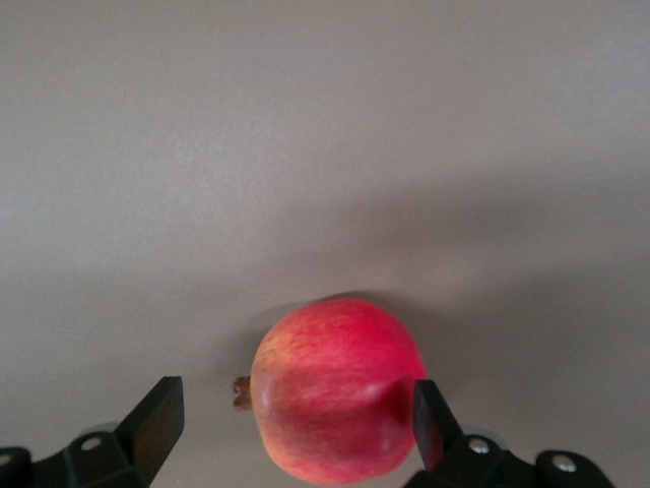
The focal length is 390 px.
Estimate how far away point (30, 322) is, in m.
0.222
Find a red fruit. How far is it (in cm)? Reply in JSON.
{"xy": [337, 366], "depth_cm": 15.1}
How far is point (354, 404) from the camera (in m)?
0.147
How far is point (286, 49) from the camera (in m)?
0.191
